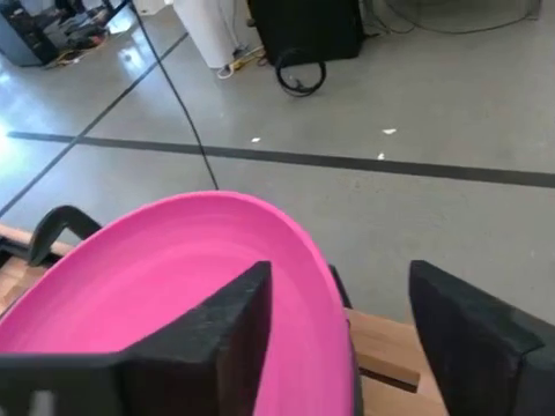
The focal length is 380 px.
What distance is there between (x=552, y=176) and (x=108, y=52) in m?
3.746

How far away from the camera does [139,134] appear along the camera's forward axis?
96.80 inches

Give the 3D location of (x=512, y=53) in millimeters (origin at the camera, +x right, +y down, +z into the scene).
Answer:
(1188, -780, 1801)

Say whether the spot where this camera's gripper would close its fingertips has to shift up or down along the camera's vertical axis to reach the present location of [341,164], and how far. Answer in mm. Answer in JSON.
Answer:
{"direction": "up", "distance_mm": 214}

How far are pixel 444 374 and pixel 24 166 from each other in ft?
10.292

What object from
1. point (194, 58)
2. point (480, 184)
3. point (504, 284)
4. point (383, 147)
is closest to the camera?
point (504, 284)

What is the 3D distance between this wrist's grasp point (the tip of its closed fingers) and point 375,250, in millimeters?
1285

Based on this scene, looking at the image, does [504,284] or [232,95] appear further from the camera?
[232,95]

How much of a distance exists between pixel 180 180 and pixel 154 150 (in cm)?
40.1

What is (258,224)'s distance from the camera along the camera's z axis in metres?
0.177

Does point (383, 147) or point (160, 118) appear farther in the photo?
point (160, 118)

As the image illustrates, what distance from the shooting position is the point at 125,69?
126.88 inches

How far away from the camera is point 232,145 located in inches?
80.05

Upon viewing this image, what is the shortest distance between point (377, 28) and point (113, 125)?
1852mm

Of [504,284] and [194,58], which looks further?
[194,58]

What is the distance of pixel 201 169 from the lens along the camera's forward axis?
2000 mm

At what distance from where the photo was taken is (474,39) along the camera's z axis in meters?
1.960

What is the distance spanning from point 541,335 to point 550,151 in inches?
66.28

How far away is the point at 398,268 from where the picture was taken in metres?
1.264

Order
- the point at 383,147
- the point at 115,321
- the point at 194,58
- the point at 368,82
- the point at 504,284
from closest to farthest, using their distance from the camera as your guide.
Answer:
1. the point at 115,321
2. the point at 504,284
3. the point at 383,147
4. the point at 368,82
5. the point at 194,58

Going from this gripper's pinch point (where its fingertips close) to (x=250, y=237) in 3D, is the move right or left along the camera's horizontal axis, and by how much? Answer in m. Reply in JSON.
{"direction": "left", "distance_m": 0.032}

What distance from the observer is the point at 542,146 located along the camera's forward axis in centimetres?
140.4

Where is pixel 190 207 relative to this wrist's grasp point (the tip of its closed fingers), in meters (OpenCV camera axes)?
(-0.065, -0.020, 0.093)

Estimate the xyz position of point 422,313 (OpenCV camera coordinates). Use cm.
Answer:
(3.7, 2.7, 9.4)

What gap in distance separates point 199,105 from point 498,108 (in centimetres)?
170.2

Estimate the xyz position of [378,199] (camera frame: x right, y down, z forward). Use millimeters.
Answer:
(408, -35, 1488)

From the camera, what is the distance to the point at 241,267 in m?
0.180
